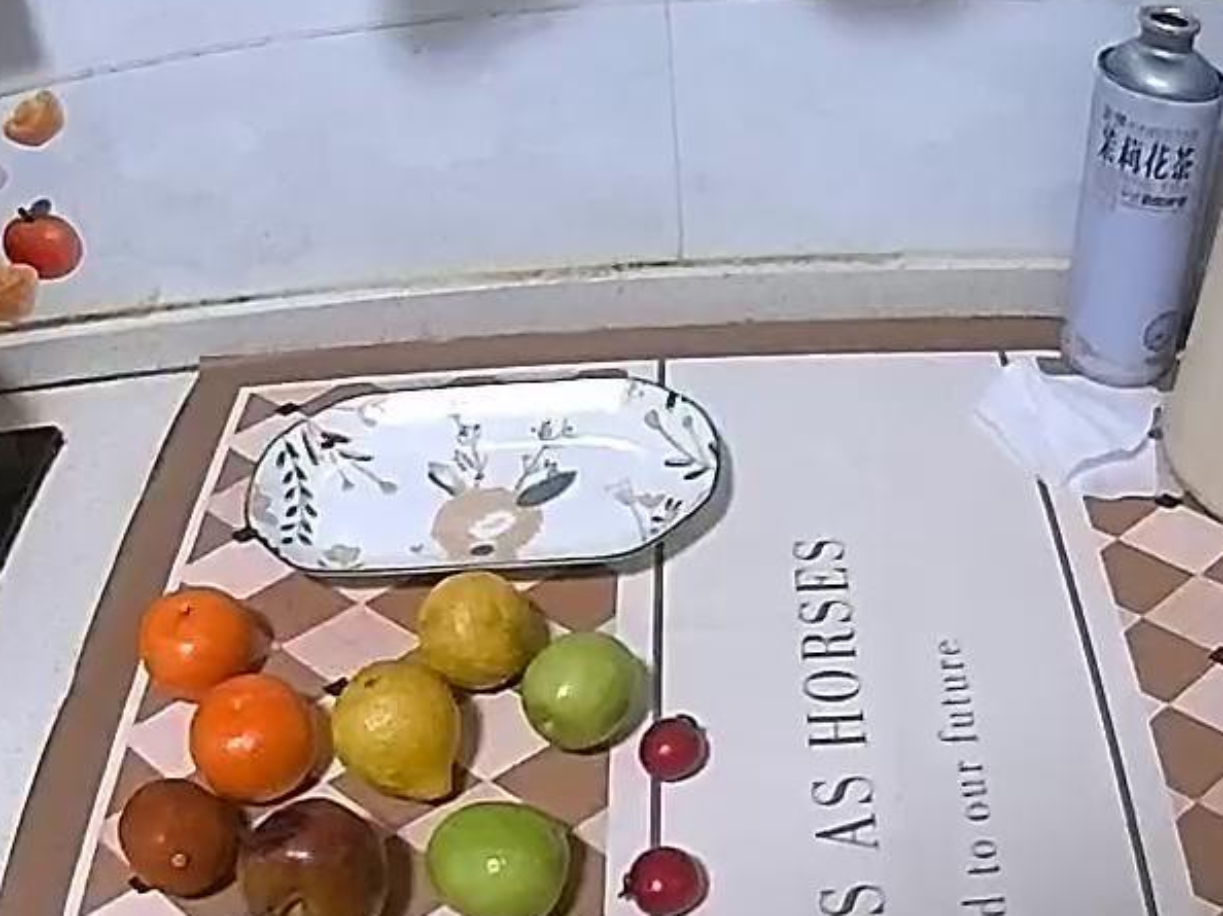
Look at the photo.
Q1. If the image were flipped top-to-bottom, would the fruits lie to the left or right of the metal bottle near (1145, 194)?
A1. left

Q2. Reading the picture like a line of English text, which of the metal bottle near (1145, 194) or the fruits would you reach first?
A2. the fruits

